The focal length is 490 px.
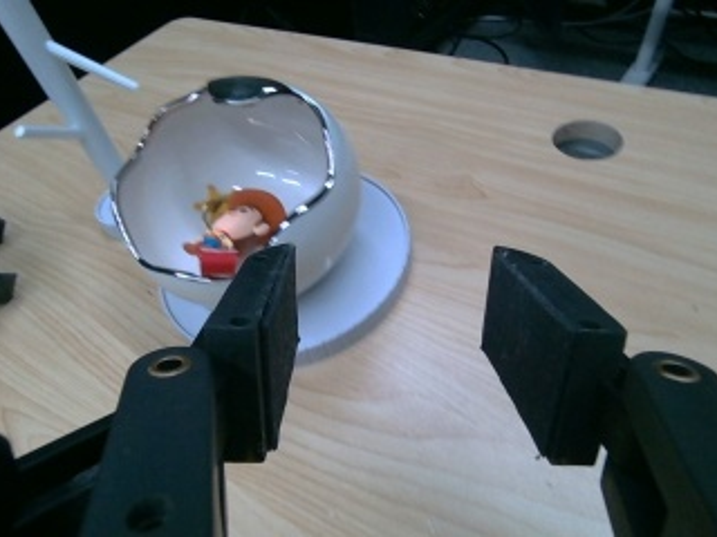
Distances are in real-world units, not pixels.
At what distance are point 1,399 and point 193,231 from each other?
6.11 inches

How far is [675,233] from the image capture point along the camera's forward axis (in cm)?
30.2

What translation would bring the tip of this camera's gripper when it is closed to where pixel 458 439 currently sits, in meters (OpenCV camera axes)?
(0.042, 0.078, 0.128)

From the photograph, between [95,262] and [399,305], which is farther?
[95,262]

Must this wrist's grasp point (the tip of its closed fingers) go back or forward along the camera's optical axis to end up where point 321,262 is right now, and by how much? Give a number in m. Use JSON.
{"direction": "forward", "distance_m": 0.145}

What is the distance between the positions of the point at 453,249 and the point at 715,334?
5.84 inches

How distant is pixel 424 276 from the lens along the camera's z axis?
12.14 inches

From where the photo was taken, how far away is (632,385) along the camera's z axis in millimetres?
68

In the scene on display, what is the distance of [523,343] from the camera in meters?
0.088

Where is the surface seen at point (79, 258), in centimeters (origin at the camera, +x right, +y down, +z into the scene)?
(-21.2, -0.8, 36.7)

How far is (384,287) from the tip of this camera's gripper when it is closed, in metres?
0.177

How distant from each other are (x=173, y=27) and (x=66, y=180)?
295 millimetres

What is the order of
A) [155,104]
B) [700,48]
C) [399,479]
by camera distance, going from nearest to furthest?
[399,479], [155,104], [700,48]

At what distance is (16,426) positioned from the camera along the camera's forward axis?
0.922 feet

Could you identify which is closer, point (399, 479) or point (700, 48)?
point (399, 479)

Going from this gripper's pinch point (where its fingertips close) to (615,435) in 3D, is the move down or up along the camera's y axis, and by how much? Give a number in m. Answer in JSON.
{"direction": "down", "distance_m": 0.019}

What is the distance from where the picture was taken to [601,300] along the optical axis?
0.914 feet

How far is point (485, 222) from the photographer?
0.330 meters

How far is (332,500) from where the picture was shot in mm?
231

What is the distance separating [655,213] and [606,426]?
0.291 metres

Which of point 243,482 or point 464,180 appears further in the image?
point 464,180

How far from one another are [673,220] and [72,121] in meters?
0.393

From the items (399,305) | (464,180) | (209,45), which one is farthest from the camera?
(209,45)

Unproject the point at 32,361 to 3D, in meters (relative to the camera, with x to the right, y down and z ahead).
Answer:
(-0.210, 0.060, 0.310)

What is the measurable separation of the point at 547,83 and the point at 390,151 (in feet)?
0.512

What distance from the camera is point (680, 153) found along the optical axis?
0.346 meters

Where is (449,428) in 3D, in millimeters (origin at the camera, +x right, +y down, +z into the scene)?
(46, 80, 245)
